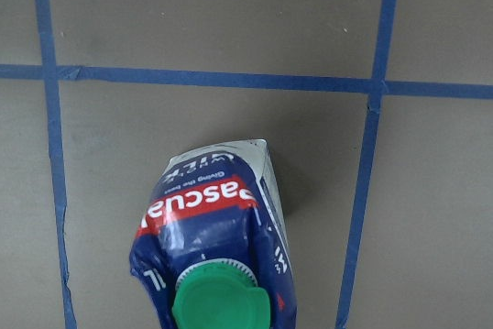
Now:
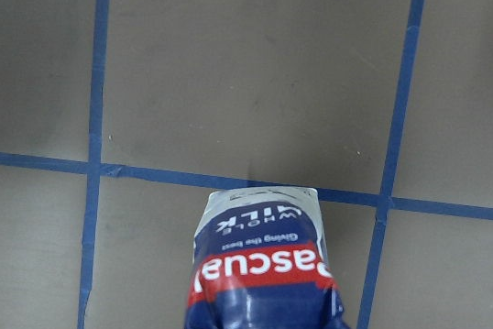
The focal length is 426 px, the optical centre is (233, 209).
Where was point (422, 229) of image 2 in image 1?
[421, 116]
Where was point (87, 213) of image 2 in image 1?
[50, 123]
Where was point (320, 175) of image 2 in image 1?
[303, 61]
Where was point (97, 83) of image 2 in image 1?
out of view
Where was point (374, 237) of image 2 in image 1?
[366, 129]
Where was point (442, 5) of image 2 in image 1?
out of view
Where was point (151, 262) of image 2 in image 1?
[126, 173]
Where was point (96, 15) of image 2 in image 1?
out of view
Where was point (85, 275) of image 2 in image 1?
[58, 191]
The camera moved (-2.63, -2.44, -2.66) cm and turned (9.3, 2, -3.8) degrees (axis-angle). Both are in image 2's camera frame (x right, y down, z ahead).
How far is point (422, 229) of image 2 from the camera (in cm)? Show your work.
Match in image 1: (421, 116)
Lens distortion: small
Corrected for the turn = (421, 116) rotated by (-9.3, -2, 3.8) degrees = (403, 199)
Shift in y = 199 - 229 = -30 px
Pixels from centre = 199 - 209 = -10 px
Depth = (focal length × move down - pixels from centre × move ahead) / shift = (426 × (-2.44) - (-10) × (-2.66)) / (-30) = (-1039.44 - 26.6) / (-30) = -1066.04 / (-30) = 35.5 cm
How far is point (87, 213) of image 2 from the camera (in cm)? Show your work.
Match in image 1: (50, 123)
Lens distortion: small
Corrected for the turn = (50, 123) rotated by (-9.3, -2, 3.8) degrees = (40, 180)
Shift in x = 40 - 87 = -47 px
Pixels from centre = 40 - 233 = -193 px
Depth = (focal length × move right - pixels from centre × move ahead) / shift = (426 × (-2.63) - (-193) × (-2.66)) / (-47) = (-1120.38 - 513.38) / (-47) = -1633.76 / (-47) = 34.8 cm
